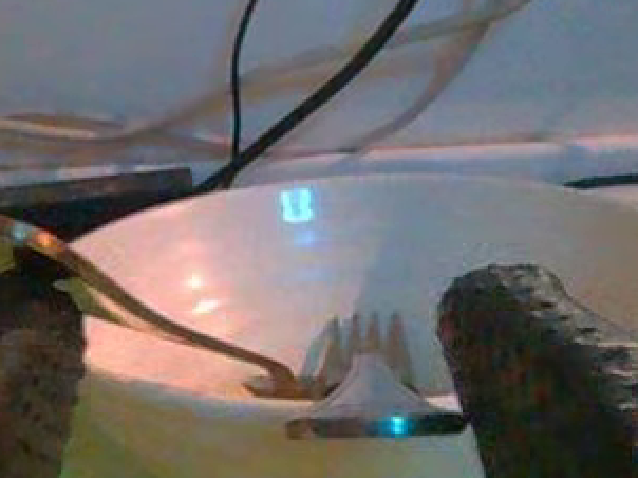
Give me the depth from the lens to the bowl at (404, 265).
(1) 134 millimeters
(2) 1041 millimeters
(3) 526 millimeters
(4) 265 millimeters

(4) 265 millimeters

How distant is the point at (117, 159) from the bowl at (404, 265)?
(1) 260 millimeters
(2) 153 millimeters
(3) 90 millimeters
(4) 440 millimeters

(1) 260 millimeters

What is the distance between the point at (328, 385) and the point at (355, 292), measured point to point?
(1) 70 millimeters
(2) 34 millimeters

(2) 34 millimeters

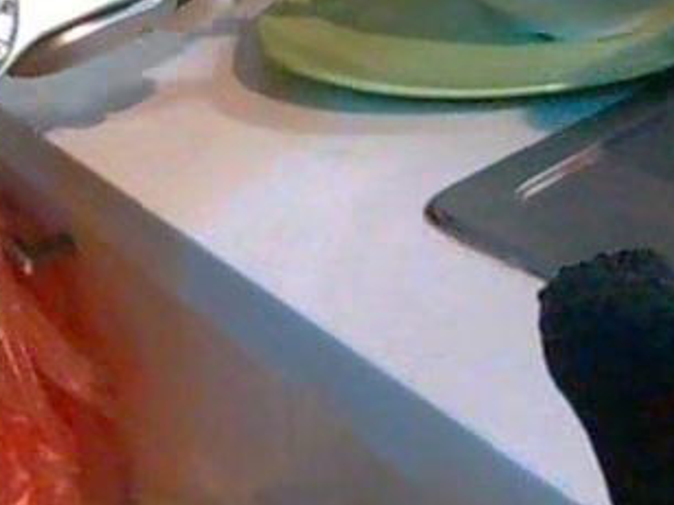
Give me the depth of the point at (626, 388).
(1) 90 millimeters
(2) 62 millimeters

(1) 90 millimeters

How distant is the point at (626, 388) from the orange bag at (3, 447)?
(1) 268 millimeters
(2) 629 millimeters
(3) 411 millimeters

(3) 411 millimeters

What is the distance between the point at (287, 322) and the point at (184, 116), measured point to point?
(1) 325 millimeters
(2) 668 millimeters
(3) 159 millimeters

(3) 159 millimeters

